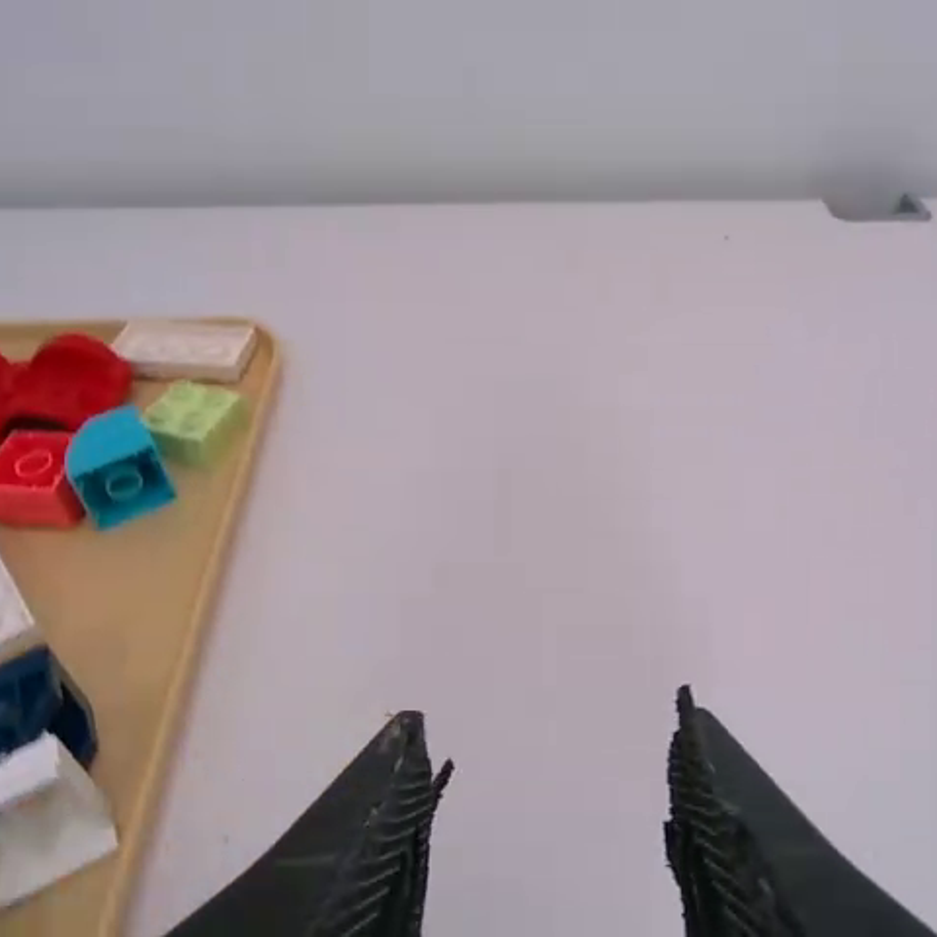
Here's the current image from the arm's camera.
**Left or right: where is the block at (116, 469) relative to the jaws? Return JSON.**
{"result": "left"}

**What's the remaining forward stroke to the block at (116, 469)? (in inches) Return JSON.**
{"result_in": 7.5}

